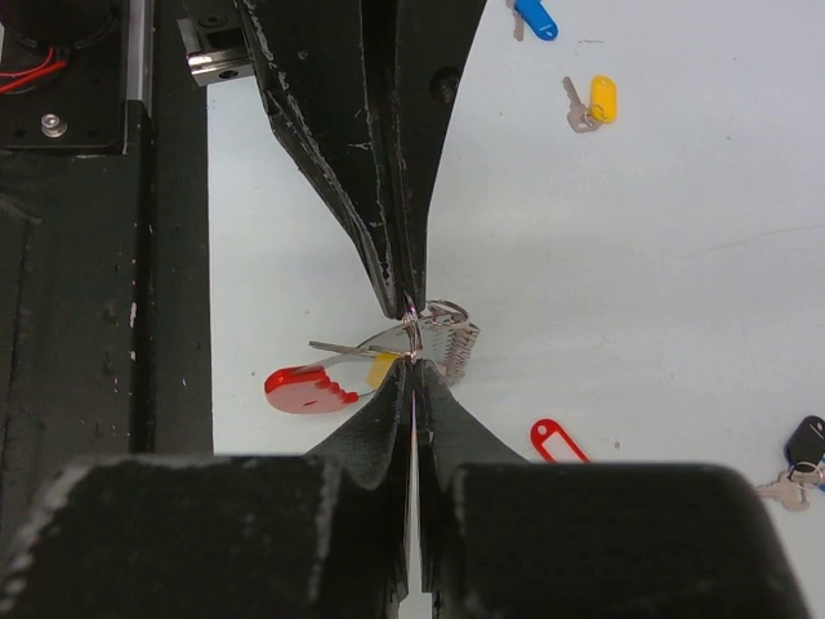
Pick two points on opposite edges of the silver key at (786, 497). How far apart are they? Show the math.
Real size ~ 2.6 cm
Endpoints: (772, 482), (800, 511)
Size in pixels = sqrt((800 - 772)**2 + (511 - 482)**2) = 40 px
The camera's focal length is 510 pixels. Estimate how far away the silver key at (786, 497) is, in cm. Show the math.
Depth = focal length * real size / size in pixels = 510 * 2.6 / 40 = 33.1 cm
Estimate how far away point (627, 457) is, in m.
0.325
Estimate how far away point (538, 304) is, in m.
0.346
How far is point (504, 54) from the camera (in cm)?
40.8
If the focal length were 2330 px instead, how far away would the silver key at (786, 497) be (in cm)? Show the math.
Depth = focal length * real size / size in pixels = 2330 * 2.6 / 40 = 151.4 cm
